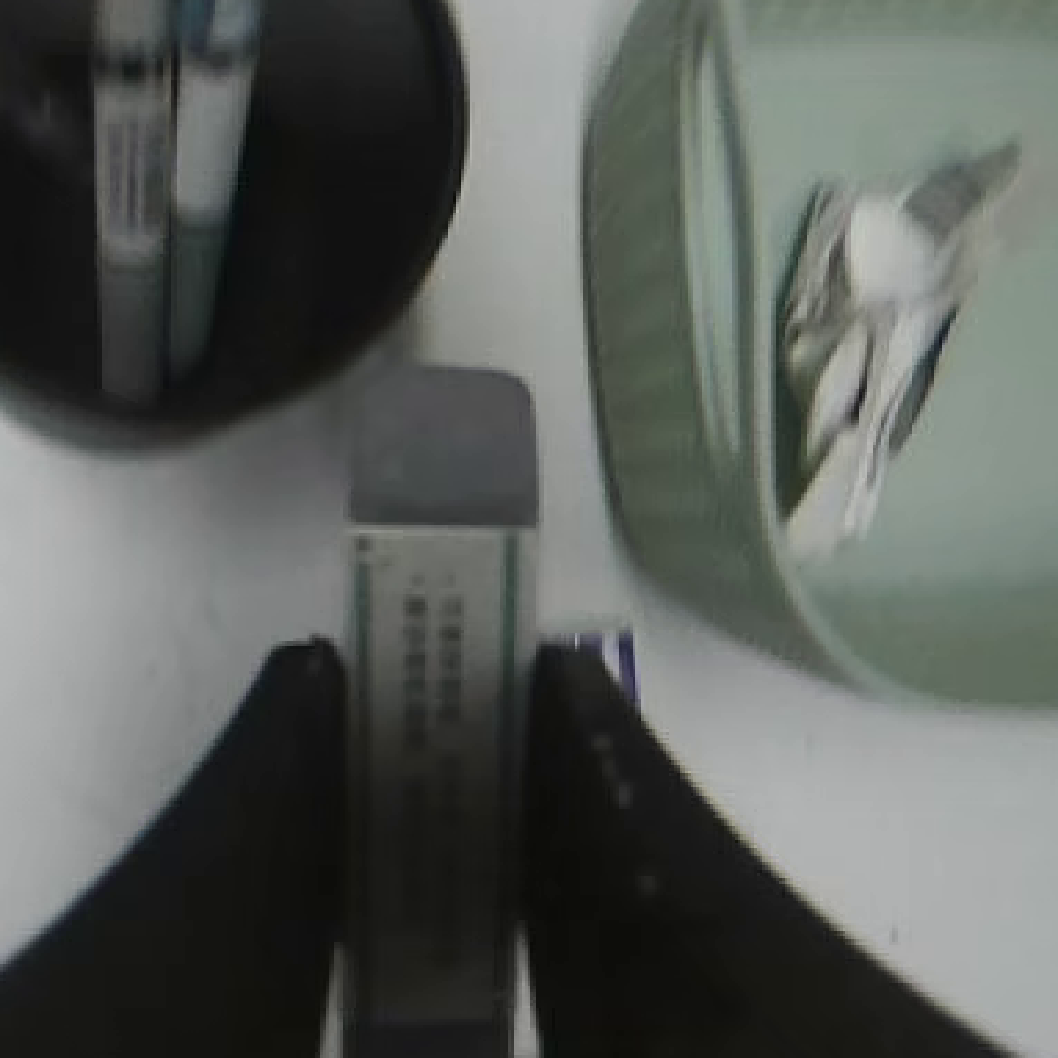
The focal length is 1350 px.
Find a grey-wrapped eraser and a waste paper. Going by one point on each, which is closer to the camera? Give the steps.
Grey-wrapped eraser: pixel (446, 600), depth ≈ 10.5 cm
Waste paper: pixel (888, 341), depth ≈ 30.8 cm
Depths: 10.5 < 30.8
Closer: grey-wrapped eraser
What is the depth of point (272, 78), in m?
0.212
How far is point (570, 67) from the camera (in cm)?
31.4
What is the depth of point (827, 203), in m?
0.319
